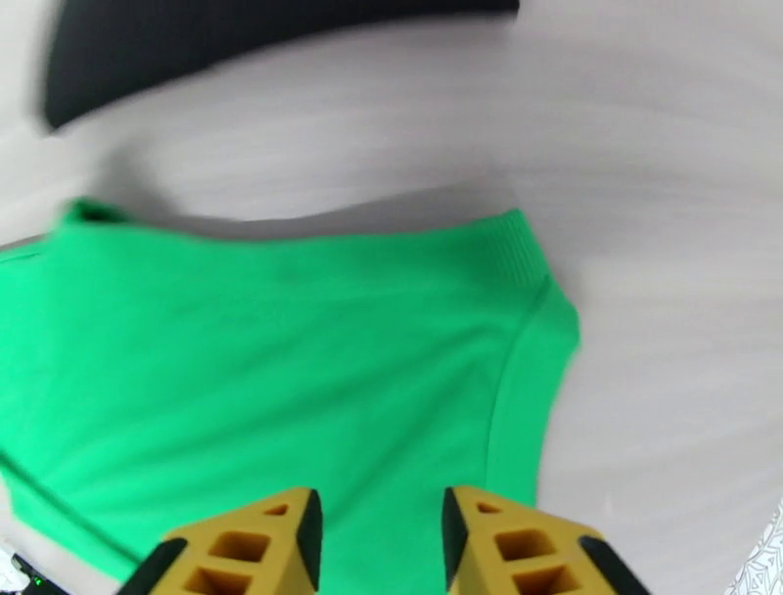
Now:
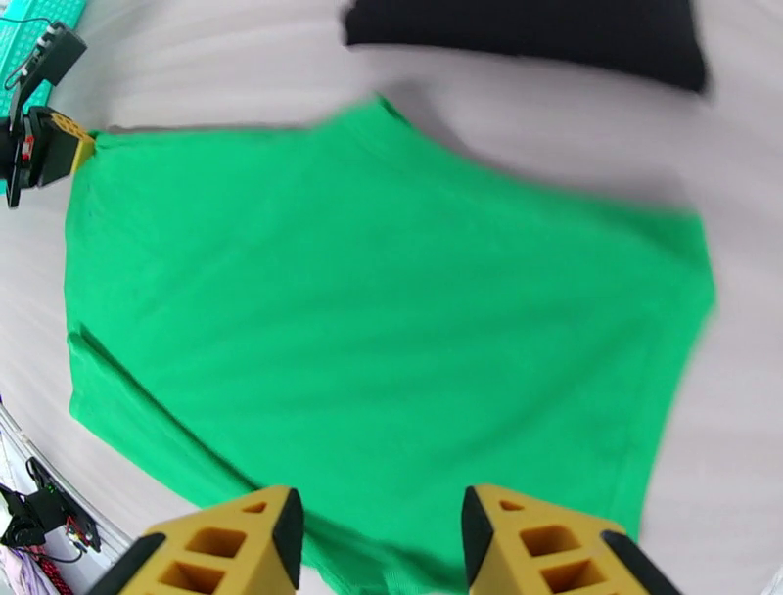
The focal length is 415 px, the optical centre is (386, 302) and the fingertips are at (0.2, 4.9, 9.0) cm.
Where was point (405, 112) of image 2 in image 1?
[117, 199]
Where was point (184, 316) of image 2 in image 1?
[42, 432]
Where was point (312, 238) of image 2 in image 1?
[89, 354]
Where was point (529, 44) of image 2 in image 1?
[214, 45]
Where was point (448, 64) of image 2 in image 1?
[152, 109]
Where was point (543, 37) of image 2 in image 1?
[226, 31]
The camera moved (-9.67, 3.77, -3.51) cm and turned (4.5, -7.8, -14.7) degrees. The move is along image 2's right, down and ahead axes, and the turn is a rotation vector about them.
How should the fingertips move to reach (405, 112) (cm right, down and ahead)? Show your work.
Match in image 1: (117, 199)
Lens distortion: too large to triangulate
Depth by eye ≈ 21.0 cm
Right of the camera ≈ 1.0 cm
Down from the camera ≈ -10.4 cm
From the fingertips = (right, down, depth) − fingertips = (1.0, -10.4, 21.0) − (0.2, 4.9, 9.0) = (0.8, -15.3, 12.0) cm
Between the fingers? no
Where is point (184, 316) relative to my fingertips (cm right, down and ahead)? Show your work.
Match in image 1: (42, 432)
Lens distortion: too large to triangulate
Depth by eye ≈ 26.5 cm
Right of the camera ≈ -14.2 cm
Down from the camera ≈ 1.0 cm
From the fingertips = (right, down, depth) − fingertips = (-14.2, 1.0, 26.5) − (0.2, 4.9, 9.0) = (-14.4, -3.9, 17.5) cm
Between the fingers? no
